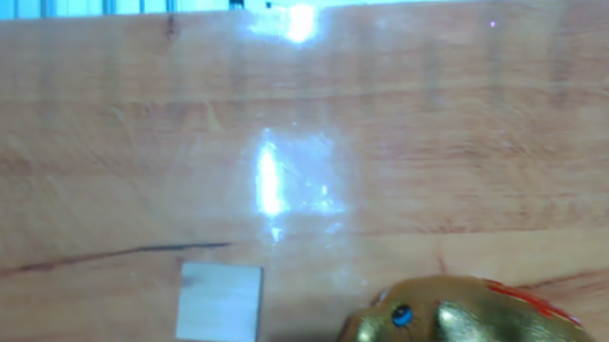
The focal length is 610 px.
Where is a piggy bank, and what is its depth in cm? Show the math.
Position in the image: (482, 334)
Edge pixels: (341, 334), (583, 327)
Size in pixels = sqrt((583 - 341)^2 + (334 - 327)^2) = 242 px
Physical size: about 13.6 cm
Distance from the camera = focal length * physical size / size in pixels = 610 * 13.6 / 242 = 34.3 cm
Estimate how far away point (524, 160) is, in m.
0.437
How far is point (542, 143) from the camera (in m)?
0.438
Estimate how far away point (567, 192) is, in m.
0.437
